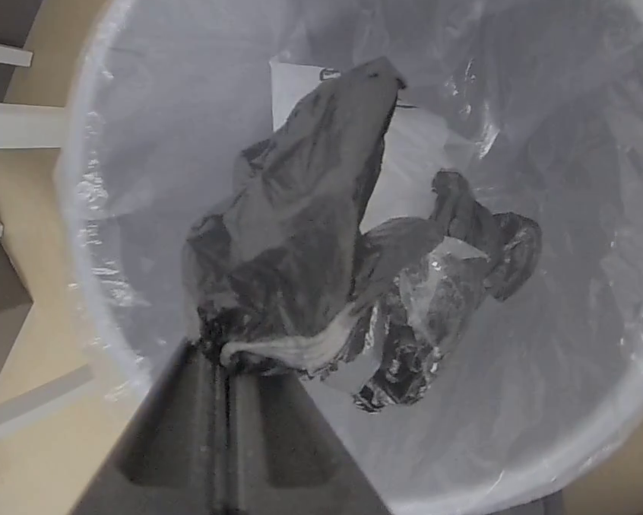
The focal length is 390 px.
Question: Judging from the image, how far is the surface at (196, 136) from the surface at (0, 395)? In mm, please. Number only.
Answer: 947

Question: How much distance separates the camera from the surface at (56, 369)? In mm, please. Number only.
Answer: 600

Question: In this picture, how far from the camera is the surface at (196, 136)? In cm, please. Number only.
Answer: 17.8

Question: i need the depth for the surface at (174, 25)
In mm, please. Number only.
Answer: 132

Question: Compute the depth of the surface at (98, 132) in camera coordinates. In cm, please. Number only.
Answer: 14.5

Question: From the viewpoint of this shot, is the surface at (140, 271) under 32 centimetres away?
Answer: Yes.

